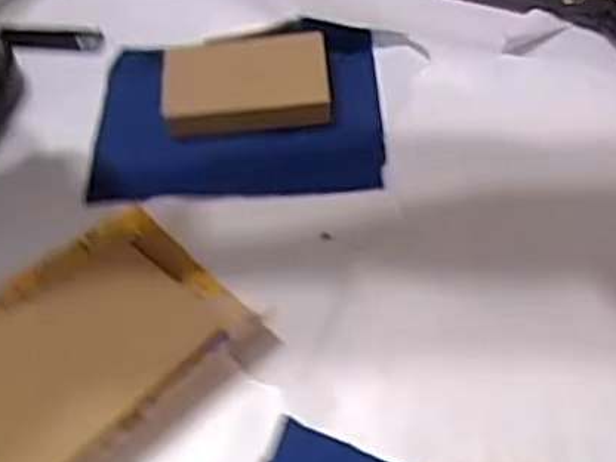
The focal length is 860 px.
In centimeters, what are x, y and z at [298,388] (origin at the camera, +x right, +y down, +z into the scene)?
(-0.5, 8.3, 44.5)

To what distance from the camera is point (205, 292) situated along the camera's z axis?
19.02 inches

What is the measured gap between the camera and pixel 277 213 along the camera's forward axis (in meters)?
0.52

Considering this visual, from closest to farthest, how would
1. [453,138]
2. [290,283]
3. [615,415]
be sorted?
[615,415]
[290,283]
[453,138]

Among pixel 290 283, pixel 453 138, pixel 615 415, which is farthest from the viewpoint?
pixel 453 138

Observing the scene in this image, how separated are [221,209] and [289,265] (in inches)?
2.31

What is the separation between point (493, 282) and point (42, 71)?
0.34 m

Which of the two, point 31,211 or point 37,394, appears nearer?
point 37,394

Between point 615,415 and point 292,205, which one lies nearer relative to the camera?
point 615,415

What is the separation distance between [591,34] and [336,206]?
222 millimetres

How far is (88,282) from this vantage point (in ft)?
1.57

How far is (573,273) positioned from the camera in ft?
1.57

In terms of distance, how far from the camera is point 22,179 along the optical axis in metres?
0.54

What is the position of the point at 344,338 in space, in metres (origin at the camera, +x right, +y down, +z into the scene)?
(0.020, 0.058, 0.461)

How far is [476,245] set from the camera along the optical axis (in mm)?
493

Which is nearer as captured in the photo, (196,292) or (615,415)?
(615,415)

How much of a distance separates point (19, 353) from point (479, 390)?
9.60 inches

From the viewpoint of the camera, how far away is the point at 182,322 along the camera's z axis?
46.9 cm

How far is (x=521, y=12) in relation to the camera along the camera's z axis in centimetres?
60.9

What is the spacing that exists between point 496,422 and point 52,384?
0.756 ft

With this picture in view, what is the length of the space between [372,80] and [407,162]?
0.07 m

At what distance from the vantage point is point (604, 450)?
41.6cm

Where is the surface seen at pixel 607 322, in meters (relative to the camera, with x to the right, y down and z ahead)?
(0.161, 0.049, 0.459)
